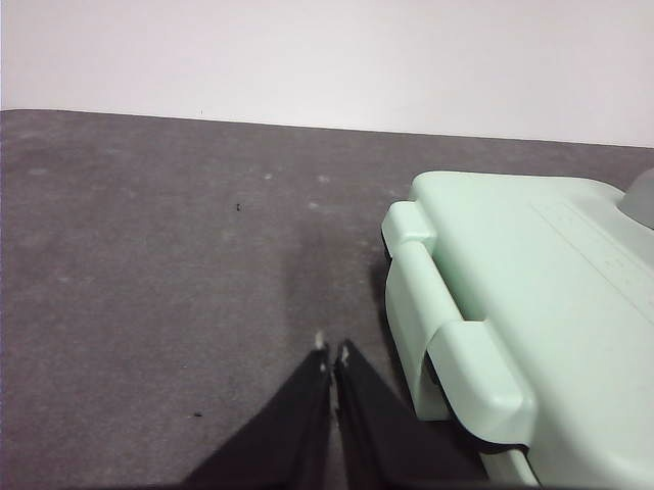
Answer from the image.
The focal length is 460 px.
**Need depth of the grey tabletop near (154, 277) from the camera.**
about 0.344 metres

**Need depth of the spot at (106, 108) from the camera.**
about 0.644 metres

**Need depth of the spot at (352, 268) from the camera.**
about 0.382 metres

